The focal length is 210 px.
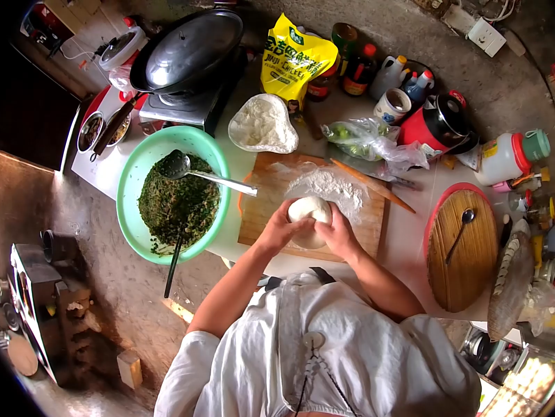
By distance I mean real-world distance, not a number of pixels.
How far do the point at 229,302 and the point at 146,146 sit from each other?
497 mm

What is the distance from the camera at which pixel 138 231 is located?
530mm

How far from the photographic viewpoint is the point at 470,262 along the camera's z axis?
416 millimetres

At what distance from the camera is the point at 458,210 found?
441 millimetres

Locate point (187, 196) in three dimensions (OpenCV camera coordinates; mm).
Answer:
(-264, -35, 585)

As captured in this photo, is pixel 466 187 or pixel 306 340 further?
pixel 466 187

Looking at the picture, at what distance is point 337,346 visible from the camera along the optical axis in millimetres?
203

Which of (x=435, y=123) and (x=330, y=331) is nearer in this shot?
(x=330, y=331)

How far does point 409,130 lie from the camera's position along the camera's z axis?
50.9cm

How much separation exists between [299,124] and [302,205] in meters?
0.324

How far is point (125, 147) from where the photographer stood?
674 millimetres

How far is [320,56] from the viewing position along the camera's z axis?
399 mm

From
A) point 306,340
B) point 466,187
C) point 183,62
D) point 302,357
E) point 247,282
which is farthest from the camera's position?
point 466,187

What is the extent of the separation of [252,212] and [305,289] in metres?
0.291

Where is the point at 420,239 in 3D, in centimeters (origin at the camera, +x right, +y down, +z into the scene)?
(45.4, 10.3, 56.1)

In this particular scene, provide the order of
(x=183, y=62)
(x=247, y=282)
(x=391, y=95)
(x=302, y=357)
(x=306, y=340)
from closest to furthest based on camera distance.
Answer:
(x=302, y=357), (x=306, y=340), (x=247, y=282), (x=183, y=62), (x=391, y=95)

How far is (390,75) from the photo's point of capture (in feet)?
1.571

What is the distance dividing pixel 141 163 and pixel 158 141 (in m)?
0.094

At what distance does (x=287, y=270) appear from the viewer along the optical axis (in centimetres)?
56.6

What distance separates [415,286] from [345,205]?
37.2 cm

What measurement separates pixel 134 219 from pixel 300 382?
61.4 cm

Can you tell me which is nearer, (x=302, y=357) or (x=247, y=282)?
(x=302, y=357)

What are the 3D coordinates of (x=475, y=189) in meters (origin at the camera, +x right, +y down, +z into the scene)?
(0.634, -0.056, 0.457)
